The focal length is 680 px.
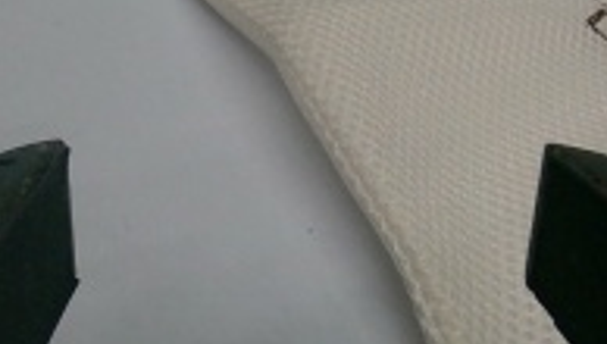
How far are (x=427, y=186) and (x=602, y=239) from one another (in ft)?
0.347

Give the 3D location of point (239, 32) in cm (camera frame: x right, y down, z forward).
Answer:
(-2.2, -4.6, 22.3)

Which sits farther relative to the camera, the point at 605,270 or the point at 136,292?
the point at 136,292

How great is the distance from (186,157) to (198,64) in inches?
1.55

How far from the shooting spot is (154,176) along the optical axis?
0.180 metres

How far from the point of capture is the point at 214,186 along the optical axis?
0.181 metres

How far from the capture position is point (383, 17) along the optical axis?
226 millimetres

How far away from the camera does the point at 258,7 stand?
0.221 m

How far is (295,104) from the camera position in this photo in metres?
0.204

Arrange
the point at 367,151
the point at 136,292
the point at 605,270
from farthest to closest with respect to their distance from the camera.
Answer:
the point at 367,151 → the point at 136,292 → the point at 605,270

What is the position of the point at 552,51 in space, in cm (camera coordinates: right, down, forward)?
(8.4, -4.1, 23.8)

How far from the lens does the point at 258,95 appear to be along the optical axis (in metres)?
0.206

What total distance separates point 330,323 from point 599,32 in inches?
6.19

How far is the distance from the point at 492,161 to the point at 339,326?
7.4 centimetres

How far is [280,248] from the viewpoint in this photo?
17.2 cm

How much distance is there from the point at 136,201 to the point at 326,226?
0.050 meters

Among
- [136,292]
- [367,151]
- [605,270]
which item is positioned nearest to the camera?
[605,270]

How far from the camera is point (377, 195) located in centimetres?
18.7

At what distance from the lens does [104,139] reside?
0.607 ft

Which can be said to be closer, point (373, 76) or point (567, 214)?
point (567, 214)

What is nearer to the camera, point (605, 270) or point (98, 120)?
point (605, 270)

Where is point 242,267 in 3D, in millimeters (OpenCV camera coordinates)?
(-15, 23, 167)

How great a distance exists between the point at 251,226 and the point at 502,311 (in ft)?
0.211
